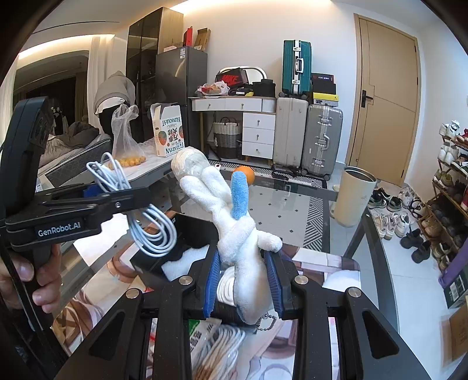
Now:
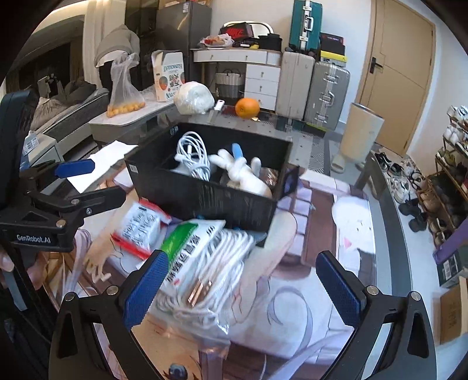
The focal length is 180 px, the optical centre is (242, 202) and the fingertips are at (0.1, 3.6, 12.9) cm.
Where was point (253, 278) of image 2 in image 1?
[247, 359]
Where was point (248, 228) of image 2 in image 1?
[241, 323]
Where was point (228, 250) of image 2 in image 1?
[225, 344]
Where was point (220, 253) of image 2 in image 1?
[218, 346]
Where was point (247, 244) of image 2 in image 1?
[240, 338]
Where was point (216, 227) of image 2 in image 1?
[215, 325]
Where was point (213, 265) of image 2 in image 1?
[213, 356]
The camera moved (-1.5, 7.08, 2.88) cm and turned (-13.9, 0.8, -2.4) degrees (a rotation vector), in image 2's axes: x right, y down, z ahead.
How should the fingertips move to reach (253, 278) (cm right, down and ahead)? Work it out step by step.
Same point in image 1: (247, 359)
Lens distortion: too large to triangulate
Depth by eye ≈ 16.9 cm
Right of the camera ≈ 1.1 cm
Down from the camera ≈ 7.6 cm
Offset = (right, down, depth) − fingertips = (1.1, 7.6, 16.9) − (0.1, 3.6, 12.9) = (1.0, 4.0, 4.0) cm
Between the fingers? no
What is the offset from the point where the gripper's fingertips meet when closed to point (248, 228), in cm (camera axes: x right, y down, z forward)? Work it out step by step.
Same point in image 1: (241, 323)
Lens distortion: too large to triangulate
Depth by eye ≈ 17.6 cm
Right of the camera = (x − centre x) × depth ÷ focal length = (248 − 242) × 17.6 ÷ 180 = 0.6 cm
Down from the camera = (y − centre y) × depth ÷ focal length = (228 − 202) × 17.6 ÷ 180 = 2.5 cm
Offset = (right, down, depth) − fingertips = (0.6, 2.5, 17.6) − (0.1, 3.6, 12.9) = (0.5, -1.1, 4.7) cm
Between the fingers? no
